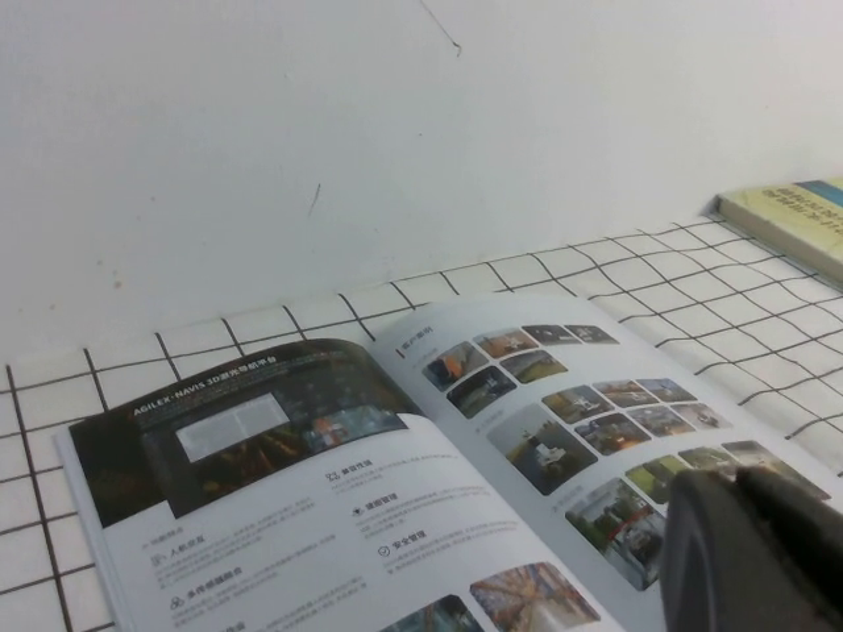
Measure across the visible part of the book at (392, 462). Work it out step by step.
True size ≈ 48.1 cm
Opposite edges: (63, 462), (818, 462)
Size in pixels = 818 - 63 = 755 px
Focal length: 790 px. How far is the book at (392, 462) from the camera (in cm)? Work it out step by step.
Depth = focal length × true size / size in pixels = 790 × 48.1 / 755 = 50.3 cm
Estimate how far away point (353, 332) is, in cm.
62.9
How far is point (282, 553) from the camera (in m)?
0.42
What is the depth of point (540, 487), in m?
0.48
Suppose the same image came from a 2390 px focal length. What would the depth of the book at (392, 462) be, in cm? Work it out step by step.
Depth = focal length × true size / size in pixels = 2390 × 48.1 / 755 = 152.3 cm
